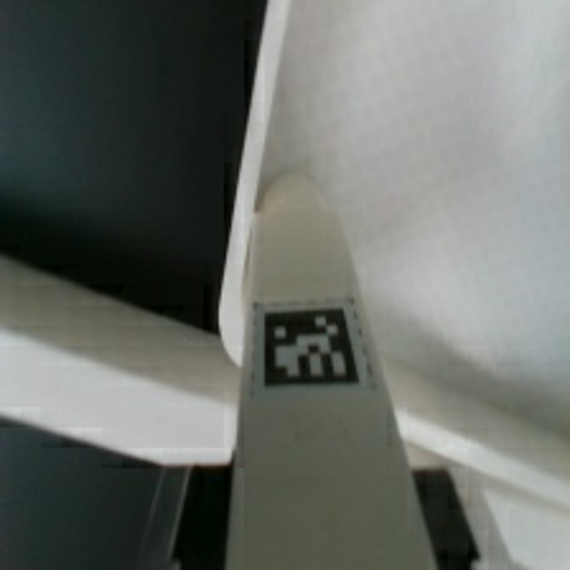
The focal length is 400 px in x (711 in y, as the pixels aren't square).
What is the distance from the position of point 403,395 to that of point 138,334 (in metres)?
0.109

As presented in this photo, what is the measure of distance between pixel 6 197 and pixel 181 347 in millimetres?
77

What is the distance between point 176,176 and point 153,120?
1.5cm

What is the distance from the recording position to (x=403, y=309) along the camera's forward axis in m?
0.179

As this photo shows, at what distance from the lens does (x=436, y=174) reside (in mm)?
165

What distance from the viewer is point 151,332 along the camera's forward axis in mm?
168

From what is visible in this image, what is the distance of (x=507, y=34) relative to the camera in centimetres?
15.4

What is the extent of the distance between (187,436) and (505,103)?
5.79 inches

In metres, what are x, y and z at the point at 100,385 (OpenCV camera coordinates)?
(-0.073, 0.023, 0.155)

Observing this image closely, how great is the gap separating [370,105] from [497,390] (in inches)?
3.93

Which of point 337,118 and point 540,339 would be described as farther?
point 540,339

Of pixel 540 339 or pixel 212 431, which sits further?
pixel 540 339

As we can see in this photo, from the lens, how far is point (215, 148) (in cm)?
16.0

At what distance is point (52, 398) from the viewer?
0.514 ft

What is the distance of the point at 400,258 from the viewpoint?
6.82 inches

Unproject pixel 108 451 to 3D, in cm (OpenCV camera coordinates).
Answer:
(-8.5, 4.5, 18.9)

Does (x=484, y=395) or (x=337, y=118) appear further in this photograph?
(x=484, y=395)

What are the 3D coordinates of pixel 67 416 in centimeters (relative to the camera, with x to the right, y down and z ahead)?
(-8.7, 3.0, 15.9)

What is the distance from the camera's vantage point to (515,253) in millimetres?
175

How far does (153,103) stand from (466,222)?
131mm

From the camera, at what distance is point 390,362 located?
185 mm
